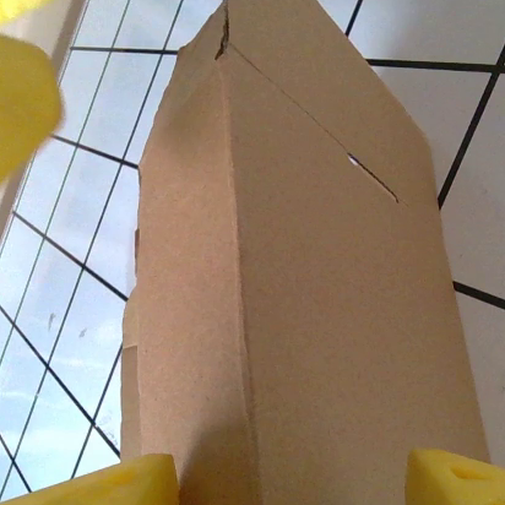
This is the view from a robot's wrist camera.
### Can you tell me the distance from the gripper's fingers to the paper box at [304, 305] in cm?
3.6

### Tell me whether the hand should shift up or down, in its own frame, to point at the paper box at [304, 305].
up

